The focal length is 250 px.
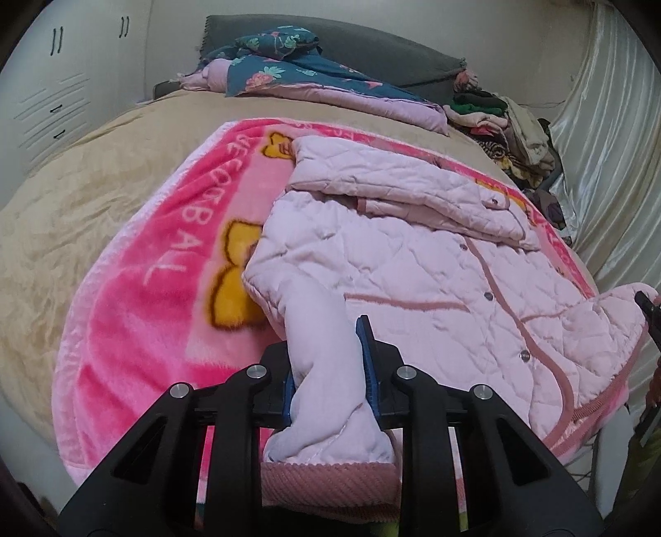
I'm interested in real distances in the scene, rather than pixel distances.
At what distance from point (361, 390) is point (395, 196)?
12.00 inches

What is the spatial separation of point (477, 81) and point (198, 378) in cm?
235.8

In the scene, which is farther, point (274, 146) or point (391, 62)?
point (391, 62)

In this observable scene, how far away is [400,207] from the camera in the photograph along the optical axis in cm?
34.3

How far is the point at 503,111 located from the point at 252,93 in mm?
1748

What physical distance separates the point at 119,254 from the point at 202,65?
1.84 meters

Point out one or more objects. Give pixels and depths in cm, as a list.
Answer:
- pink quilted jacket (413,264): 28.0 cm

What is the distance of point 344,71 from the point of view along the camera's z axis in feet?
3.79

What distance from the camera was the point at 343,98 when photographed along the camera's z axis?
1.05 meters

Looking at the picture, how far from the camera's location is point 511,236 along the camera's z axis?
1.182 feet

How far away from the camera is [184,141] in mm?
516

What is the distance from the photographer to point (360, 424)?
6.0 cm

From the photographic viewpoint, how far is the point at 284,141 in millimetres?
549

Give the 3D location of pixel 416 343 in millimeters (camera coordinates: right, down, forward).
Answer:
(75, 70, 203)

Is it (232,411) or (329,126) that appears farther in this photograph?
(329,126)

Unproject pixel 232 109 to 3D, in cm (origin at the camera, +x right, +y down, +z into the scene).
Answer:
(-38.6, -60.8, 81.6)

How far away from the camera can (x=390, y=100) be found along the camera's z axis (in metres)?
1.12

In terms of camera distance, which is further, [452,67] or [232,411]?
[452,67]
